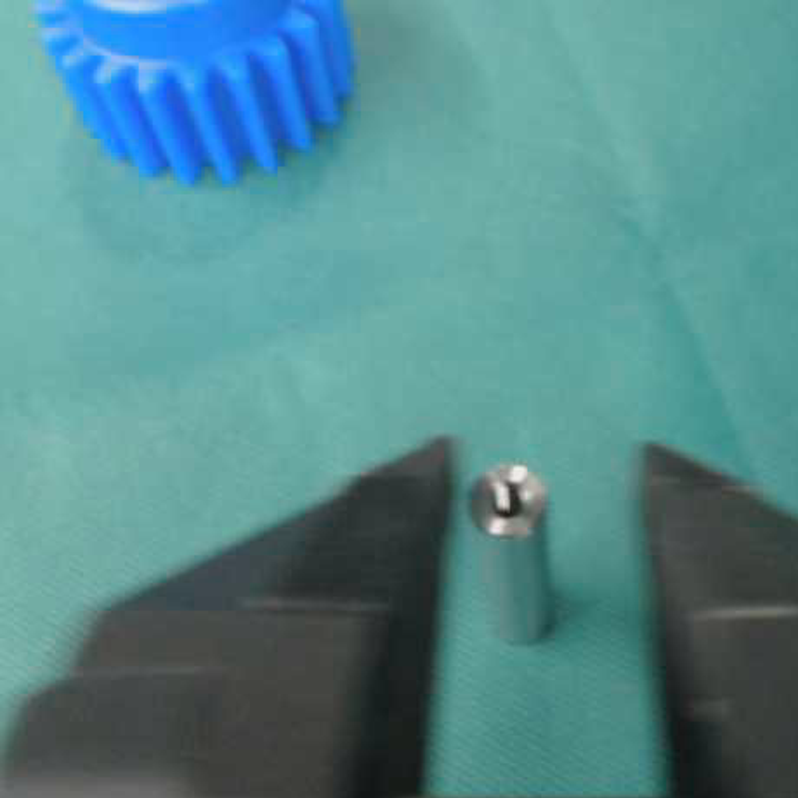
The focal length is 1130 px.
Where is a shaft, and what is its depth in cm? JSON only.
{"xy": [512, 552], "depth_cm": 16.2}
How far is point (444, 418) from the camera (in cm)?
22.5
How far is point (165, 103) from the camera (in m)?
0.236
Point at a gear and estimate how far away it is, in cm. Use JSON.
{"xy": [193, 71], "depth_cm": 23.3}
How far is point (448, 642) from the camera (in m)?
0.201
